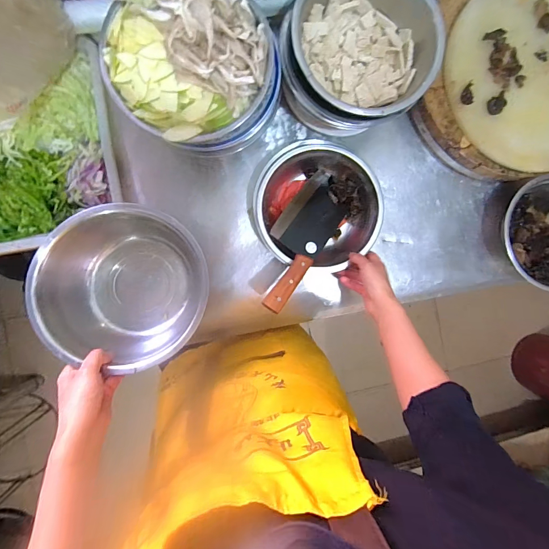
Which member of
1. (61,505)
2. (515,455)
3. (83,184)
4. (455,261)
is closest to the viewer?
(61,505)

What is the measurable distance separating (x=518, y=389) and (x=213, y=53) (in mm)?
1931

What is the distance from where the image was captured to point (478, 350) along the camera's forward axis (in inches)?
67.17

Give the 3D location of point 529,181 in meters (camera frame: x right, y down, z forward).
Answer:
(0.501, -0.184, 0.597)

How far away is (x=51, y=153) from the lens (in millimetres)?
621

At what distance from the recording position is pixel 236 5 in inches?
16.75

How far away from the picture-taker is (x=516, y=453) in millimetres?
1581

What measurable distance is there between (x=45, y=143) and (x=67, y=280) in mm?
288

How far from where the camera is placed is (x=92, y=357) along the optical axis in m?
0.472

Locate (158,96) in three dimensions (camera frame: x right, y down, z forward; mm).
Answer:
(-159, -250, 448)

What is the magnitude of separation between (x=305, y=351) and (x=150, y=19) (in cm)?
57.8

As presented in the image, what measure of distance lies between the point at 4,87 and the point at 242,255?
1.460 ft

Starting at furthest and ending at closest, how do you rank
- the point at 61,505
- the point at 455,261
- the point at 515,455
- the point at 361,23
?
the point at 515,455 > the point at 455,261 > the point at 361,23 > the point at 61,505

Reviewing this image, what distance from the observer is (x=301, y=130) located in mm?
641

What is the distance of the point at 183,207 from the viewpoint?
2.189 ft

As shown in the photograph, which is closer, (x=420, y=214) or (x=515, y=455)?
(x=420, y=214)

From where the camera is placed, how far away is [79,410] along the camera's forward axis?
43.4cm

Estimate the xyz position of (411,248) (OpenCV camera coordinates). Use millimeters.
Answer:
(295, -59, 683)

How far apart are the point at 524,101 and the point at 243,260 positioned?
1.997 feet

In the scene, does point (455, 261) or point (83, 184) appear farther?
point (455, 261)

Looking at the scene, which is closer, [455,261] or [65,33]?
[65,33]

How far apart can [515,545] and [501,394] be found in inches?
72.38

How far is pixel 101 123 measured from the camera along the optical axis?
608 mm
